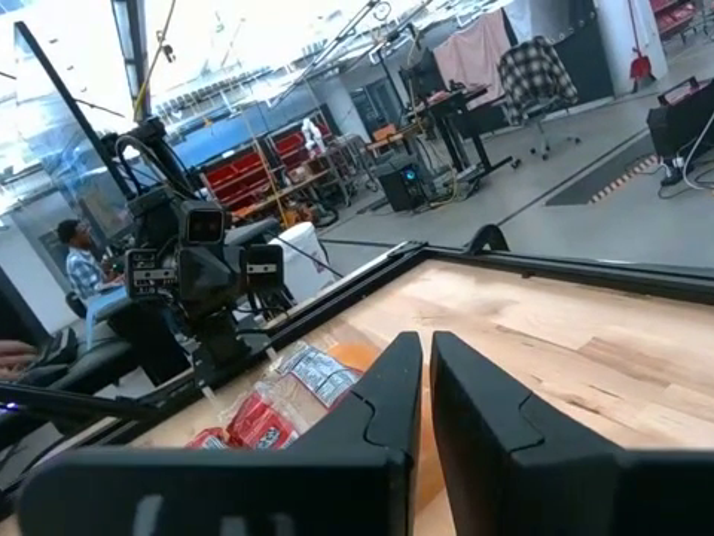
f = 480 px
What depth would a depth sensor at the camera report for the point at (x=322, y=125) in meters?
5.50 m
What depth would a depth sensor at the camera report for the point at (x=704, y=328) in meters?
0.37 m
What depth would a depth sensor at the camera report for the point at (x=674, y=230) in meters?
2.65 m
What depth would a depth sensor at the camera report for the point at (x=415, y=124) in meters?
5.44 m
